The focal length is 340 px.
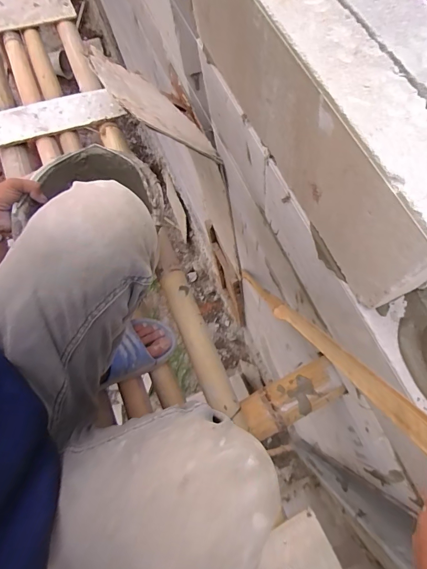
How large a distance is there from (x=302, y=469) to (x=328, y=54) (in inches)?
95.68

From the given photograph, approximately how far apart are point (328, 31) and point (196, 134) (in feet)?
2.09

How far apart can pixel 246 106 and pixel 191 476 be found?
531 mm

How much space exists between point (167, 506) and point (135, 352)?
1.601 feet

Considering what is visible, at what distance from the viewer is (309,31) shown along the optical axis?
1.121 ft

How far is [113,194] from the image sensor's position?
1.108ft

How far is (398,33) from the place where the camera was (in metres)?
0.33

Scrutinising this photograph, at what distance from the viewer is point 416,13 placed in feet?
1.09

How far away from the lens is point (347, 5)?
1.138 feet

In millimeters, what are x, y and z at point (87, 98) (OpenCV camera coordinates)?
(-353, -529, 1004)

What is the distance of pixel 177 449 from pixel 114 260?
0.583ft

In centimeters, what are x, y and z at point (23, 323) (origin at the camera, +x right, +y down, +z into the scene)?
(-18.8, 3.9, 36.0)

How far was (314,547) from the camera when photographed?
1.793 feet

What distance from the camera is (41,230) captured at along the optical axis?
0.33 meters

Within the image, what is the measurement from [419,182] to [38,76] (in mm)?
1177

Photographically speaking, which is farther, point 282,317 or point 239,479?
point 282,317

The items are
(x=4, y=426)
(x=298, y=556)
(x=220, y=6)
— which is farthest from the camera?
(x=298, y=556)

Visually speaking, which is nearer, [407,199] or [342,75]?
[407,199]

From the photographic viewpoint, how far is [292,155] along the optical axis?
458 mm

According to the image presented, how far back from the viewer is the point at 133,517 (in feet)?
0.74

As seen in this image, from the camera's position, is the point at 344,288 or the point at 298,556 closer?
the point at 344,288

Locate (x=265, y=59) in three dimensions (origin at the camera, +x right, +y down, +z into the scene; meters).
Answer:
(0.065, -0.276, 0.413)

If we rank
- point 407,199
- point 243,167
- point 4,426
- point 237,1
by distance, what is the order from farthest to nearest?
point 243,167 → point 237,1 → point 4,426 → point 407,199
